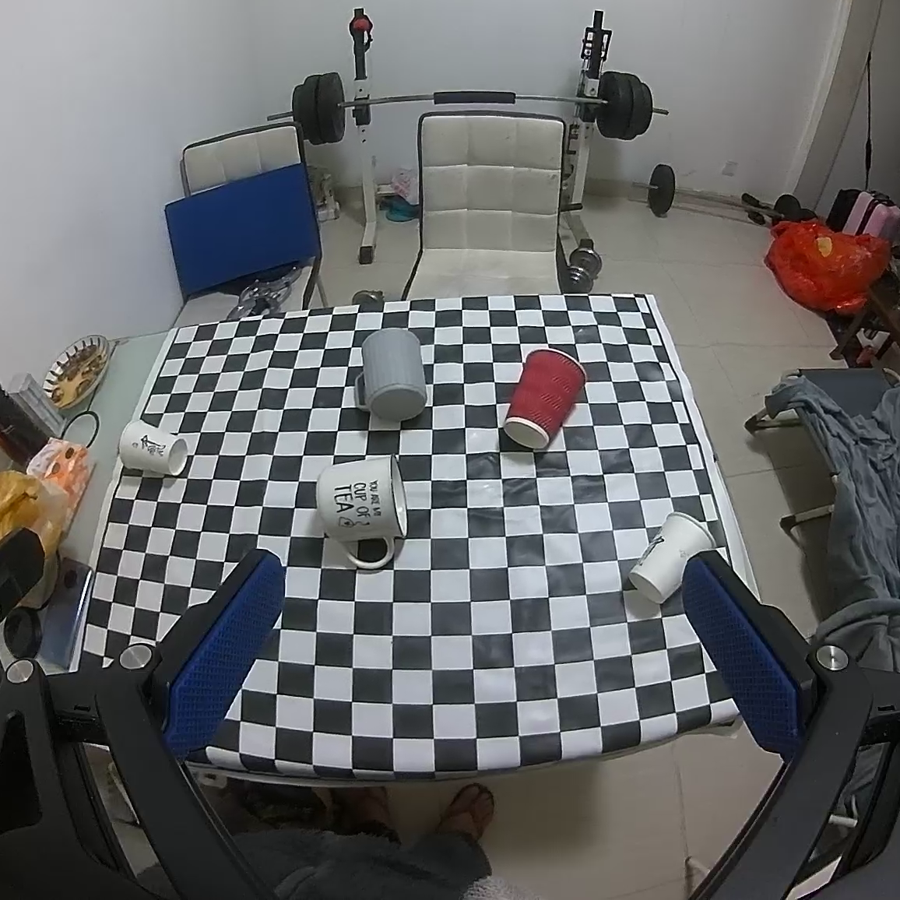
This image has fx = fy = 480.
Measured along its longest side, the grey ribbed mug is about 12.7 centimeters.
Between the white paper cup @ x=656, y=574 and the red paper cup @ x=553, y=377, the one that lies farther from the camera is the red paper cup.
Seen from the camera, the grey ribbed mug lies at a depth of 60.6 centimeters.
